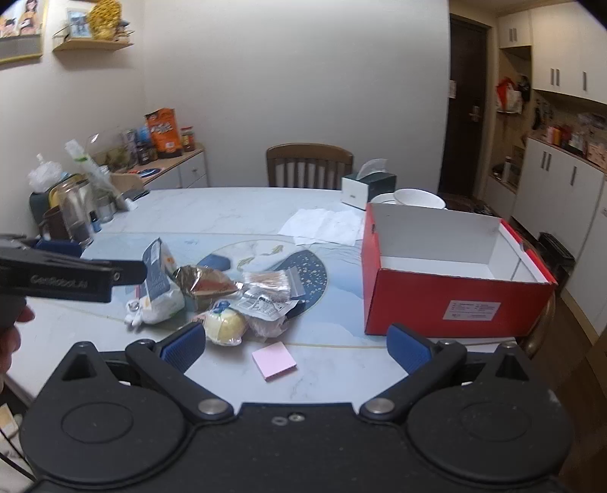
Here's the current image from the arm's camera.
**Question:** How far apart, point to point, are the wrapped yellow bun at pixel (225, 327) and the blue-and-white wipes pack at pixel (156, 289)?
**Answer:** Roughly 10.8 centimetres

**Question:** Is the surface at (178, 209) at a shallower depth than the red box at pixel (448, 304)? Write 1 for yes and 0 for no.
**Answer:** 0

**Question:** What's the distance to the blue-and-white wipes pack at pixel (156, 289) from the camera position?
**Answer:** Roughly 33.9 centimetres

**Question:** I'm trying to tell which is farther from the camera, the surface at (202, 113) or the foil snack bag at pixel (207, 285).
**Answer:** The surface at (202, 113)

